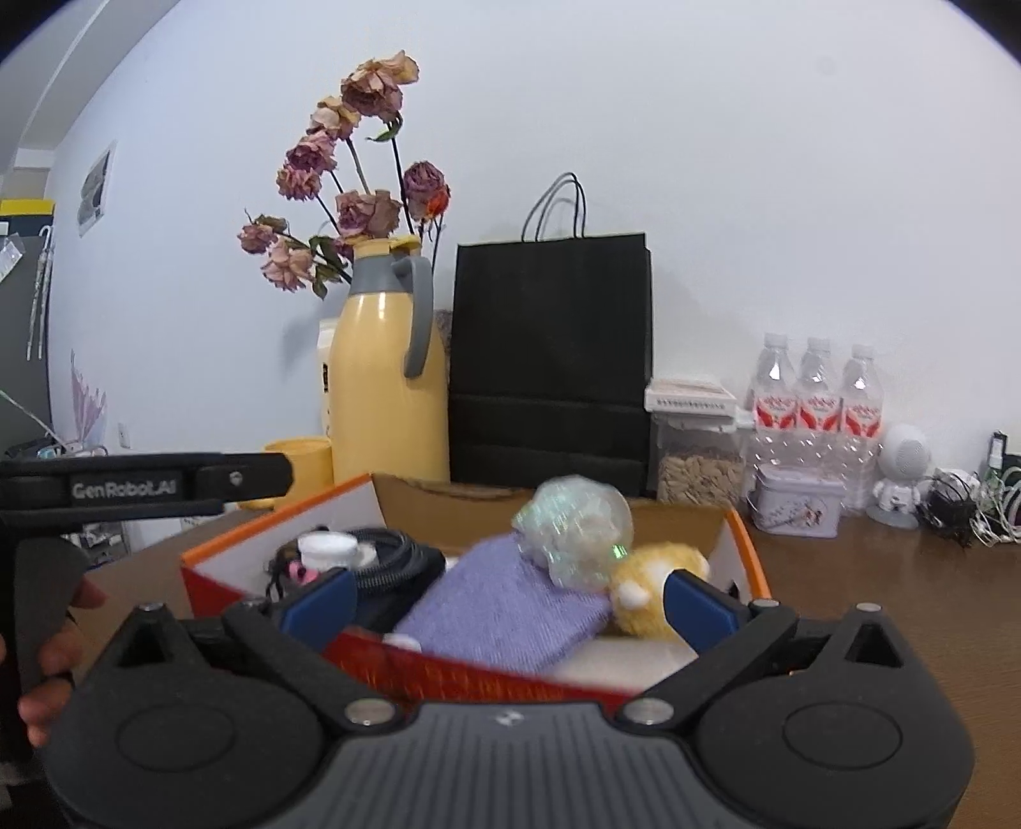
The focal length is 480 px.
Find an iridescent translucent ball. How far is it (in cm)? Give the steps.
Position in the image: (575, 533)
Edges: (548, 574), (600, 483)
Size in the image = sqrt((600 - 548)^2 + (574 - 483)^2) = 105 px
True size ≈ 5.8 cm
Distance from the camera = focal length * true size / size in the image = 480 * 5.8 / 105 = 26.5 cm
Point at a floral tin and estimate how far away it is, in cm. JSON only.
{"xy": [798, 507], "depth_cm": 45.8}
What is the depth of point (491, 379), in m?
0.59
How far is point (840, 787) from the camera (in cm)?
3.4
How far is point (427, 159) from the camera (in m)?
0.66
